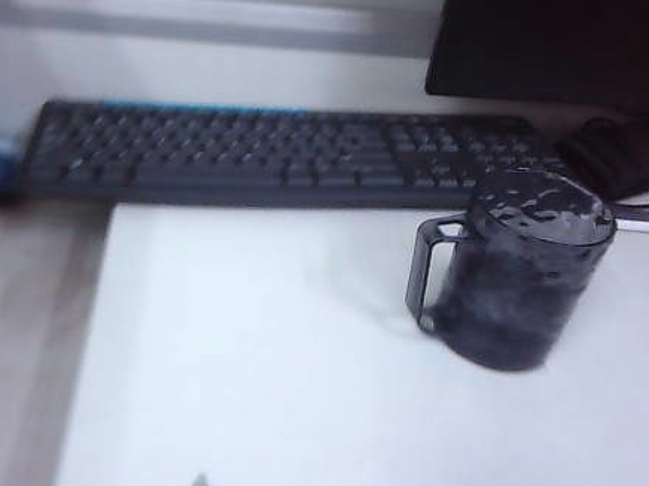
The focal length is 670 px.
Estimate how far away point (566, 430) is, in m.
0.371
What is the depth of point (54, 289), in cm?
49.4
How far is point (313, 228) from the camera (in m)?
0.503
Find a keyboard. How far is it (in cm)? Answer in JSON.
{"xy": [279, 155], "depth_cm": 53.7}
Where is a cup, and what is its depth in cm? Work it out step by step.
Pixel: (512, 272)
Opposite edges: (451, 348), (551, 171)
Apparent span = √((551 − 451)² + (348 − 171)²) = 203 px
Actual span ≈ 12.1 cm
Distance from the camera = focal length × actual span / apparent span = 670 × 12.1 / 203 = 39.9 cm
